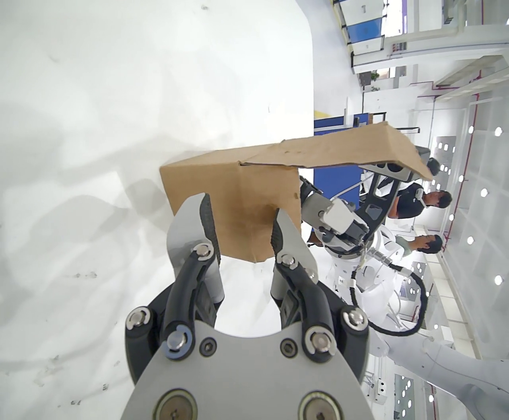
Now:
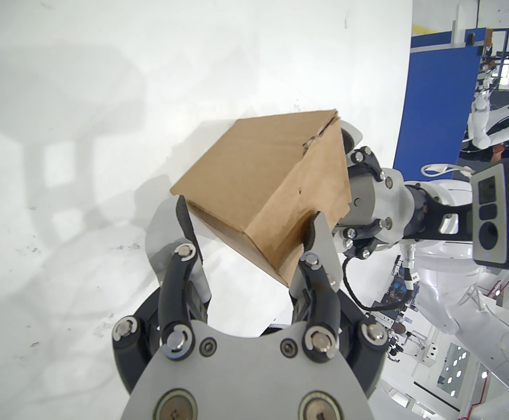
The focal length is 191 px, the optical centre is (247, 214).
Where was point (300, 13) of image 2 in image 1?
[238, 97]
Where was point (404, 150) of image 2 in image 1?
hidden
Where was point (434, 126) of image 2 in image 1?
[338, 183]
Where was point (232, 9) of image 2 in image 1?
[192, 87]
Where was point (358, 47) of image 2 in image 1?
[278, 124]
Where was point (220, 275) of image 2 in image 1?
hidden
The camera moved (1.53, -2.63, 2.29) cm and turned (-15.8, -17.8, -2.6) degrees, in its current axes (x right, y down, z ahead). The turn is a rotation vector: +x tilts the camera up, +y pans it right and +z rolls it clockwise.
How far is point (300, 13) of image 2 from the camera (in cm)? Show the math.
Same point in image 1: (238, 97)
Lens distortion: too large to triangulate
Estimated depth ≈ 15.7 cm
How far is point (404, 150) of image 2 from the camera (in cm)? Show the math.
Same point in image 1: hidden, so can't triangulate
Estimated depth ≈ 87.2 cm
